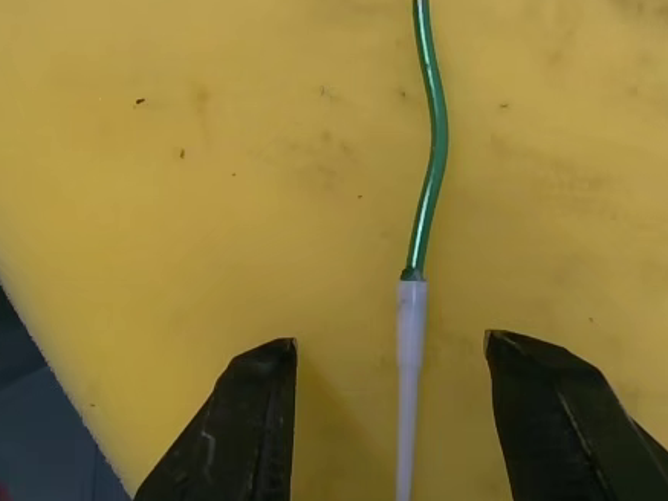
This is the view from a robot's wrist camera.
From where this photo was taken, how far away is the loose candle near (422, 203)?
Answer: About 4.2 inches.
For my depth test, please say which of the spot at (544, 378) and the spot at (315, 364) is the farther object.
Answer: the spot at (315, 364)
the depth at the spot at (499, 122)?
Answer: That's 4.4 inches.
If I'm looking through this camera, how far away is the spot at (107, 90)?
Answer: Its depth is about 4.4 inches.
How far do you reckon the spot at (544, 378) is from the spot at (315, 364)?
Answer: ~1.6 inches
